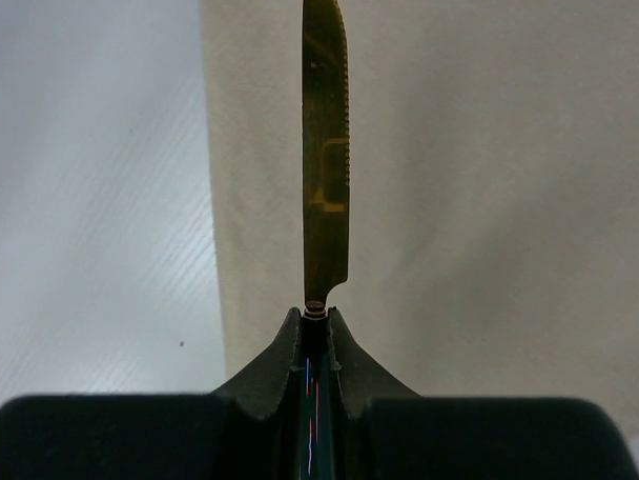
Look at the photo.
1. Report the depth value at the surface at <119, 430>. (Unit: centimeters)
About 3 centimeters from the camera.
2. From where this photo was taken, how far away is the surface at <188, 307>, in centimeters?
The depth is 26 centimeters.
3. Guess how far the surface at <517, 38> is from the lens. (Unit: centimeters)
It's 20 centimeters away.
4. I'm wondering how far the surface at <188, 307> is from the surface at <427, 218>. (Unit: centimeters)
That's roughly 15 centimeters.
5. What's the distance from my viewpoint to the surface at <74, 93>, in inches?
It's 10 inches away.
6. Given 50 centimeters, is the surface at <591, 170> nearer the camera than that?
Yep
